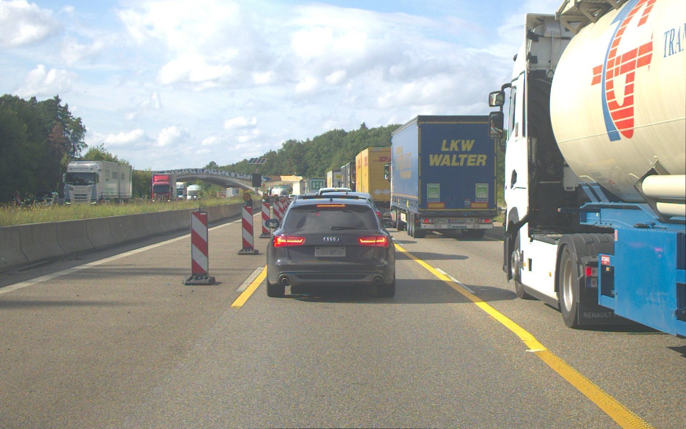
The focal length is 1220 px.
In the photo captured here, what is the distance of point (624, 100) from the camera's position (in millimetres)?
11401

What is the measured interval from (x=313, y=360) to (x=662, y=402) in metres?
3.40

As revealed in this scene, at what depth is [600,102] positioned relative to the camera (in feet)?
40.5

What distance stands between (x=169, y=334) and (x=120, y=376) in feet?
10.3

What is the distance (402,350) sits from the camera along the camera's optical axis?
1199cm

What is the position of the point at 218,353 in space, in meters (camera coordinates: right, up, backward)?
(-1.15, -1.35, -11.61)

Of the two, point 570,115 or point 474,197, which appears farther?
point 474,197

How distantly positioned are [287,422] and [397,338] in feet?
15.0

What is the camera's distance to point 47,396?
30.0 ft

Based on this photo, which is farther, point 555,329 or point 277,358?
point 555,329

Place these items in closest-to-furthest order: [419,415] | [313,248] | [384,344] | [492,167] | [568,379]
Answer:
[419,415]
[568,379]
[384,344]
[313,248]
[492,167]

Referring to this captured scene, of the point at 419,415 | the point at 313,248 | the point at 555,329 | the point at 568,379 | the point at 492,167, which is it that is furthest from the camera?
the point at 492,167

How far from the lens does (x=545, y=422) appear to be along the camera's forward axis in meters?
8.27

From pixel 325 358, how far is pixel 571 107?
4664mm

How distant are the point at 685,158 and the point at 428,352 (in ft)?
10.3

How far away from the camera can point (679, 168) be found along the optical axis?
10508 mm

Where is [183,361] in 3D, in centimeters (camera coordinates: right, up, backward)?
(-142, -136, -1102)

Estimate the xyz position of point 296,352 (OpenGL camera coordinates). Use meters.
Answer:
(-0.42, -1.34, -11.64)

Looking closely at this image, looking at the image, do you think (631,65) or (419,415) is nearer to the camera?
(419,415)

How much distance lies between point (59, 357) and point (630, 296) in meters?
5.34

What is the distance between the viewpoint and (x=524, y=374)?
34.5 ft

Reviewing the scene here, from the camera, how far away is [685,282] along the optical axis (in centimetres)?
947

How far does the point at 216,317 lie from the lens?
14.9m
